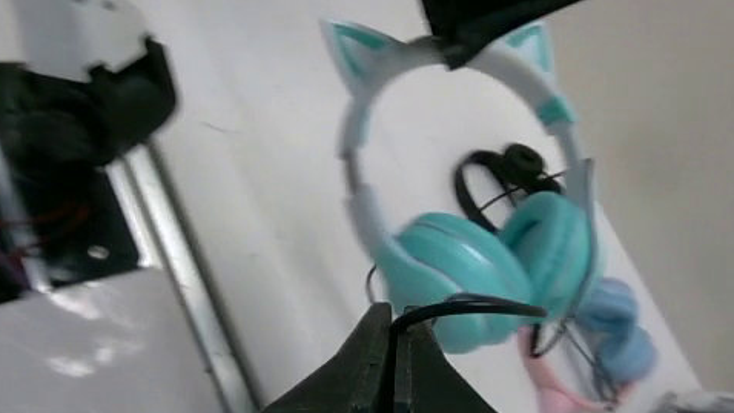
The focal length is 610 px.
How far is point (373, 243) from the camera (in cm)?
34.7
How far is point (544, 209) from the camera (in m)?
0.393
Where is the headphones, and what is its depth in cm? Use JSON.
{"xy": [545, 260], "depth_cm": 36.2}
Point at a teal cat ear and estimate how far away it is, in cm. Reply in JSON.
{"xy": [357, 45], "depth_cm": 37.4}
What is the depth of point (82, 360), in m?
0.433
